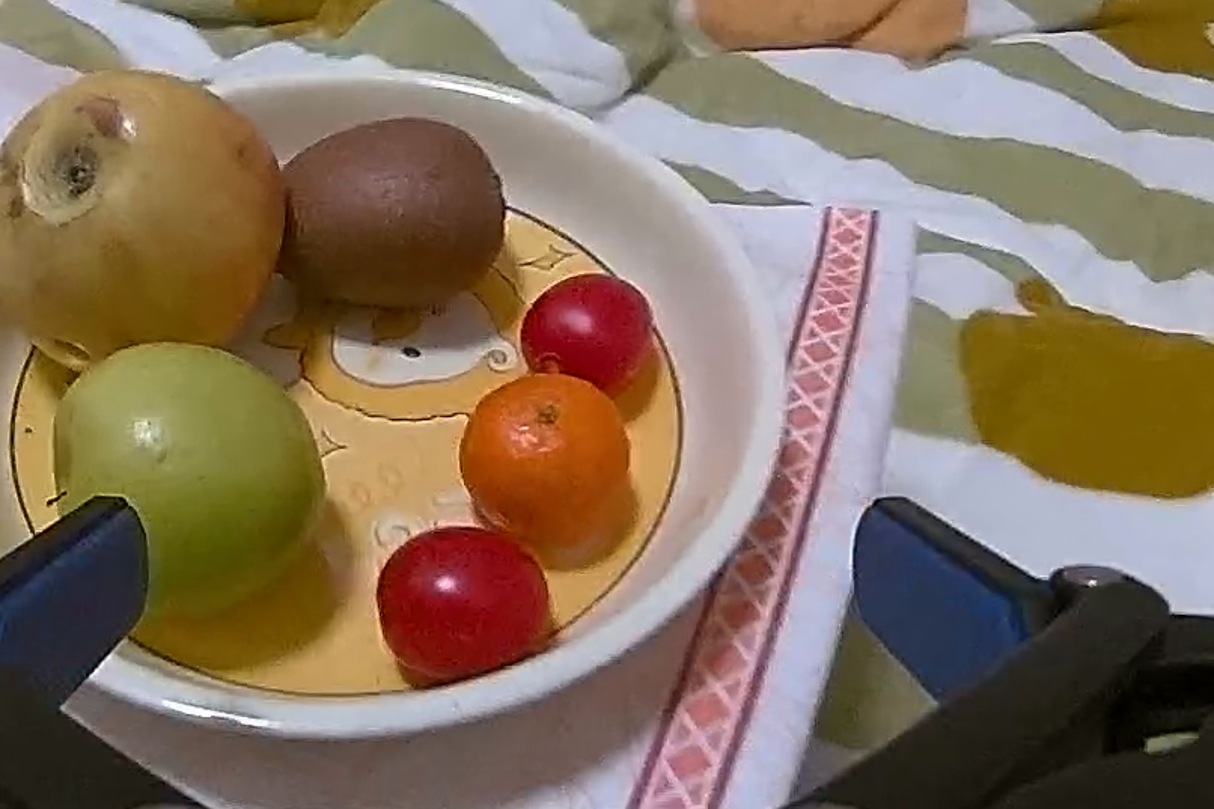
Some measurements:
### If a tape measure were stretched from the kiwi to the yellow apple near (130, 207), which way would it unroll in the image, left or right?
Left

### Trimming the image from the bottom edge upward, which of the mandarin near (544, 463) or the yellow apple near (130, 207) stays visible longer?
The yellow apple

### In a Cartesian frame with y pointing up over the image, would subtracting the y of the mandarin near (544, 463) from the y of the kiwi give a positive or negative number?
Positive

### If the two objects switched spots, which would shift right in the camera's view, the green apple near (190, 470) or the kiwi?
The green apple

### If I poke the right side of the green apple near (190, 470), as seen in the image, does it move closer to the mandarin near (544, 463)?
No

